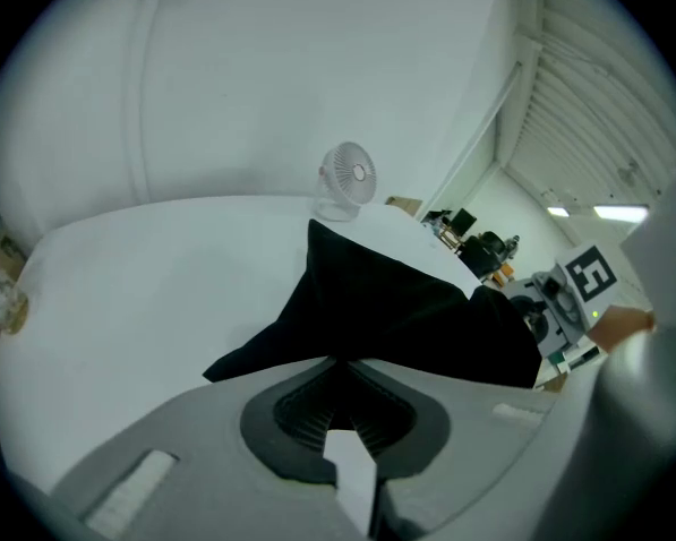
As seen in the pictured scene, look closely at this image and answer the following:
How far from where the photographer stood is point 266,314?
0.677ft

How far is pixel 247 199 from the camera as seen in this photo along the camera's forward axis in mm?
359

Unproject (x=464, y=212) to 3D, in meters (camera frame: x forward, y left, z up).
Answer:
(2.983, -2.630, 1.224)

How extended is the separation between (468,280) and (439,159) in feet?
3.437

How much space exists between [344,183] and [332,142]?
0.270m

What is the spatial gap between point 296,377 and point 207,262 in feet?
0.766

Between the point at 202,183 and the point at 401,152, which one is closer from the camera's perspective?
the point at 202,183

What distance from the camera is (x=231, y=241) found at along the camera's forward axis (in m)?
0.262

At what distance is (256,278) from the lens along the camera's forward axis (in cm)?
23.5

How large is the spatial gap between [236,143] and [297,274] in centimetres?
35.6

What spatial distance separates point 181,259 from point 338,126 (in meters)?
0.543

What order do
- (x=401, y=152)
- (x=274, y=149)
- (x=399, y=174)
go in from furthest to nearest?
(x=399, y=174), (x=401, y=152), (x=274, y=149)

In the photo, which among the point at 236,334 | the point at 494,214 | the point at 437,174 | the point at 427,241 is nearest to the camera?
the point at 236,334

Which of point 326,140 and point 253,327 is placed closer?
point 253,327

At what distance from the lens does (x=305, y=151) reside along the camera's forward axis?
44.6cm

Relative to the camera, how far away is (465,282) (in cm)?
48.9

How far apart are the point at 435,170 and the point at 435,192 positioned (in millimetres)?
391

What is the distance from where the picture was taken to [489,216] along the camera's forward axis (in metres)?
3.188

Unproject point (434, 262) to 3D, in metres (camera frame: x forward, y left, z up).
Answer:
(0.489, -0.298, 0.027)

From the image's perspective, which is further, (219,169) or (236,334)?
(219,169)

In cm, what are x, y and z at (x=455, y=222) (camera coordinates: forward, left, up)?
(306.0, -242.5, 100.3)

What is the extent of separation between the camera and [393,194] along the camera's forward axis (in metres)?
0.983

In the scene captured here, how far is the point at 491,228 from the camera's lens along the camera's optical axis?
3.184 m
